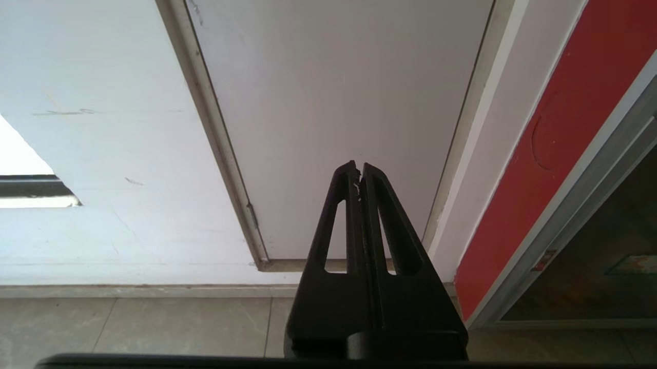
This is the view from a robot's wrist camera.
Point x=452, y=119 appears at a camera distance of 72.0 centimeters.
Relative to the camera, point x=598, y=127 sits at a depth of 49.2 centimeters.
From the viewpoint of this photo, point x=638, y=332 is 112.0 centimeters away.
The estimated depth of point x=141, y=308 from the camera is 125.6 centimeters.
From the lens, point x=262, y=286 is about 122.7 centimeters away.
The scene depth at point x=24, y=266 is 115.8 centimeters.
By my estimate, point x=604, y=267 is 73.6 centimeters from the camera.
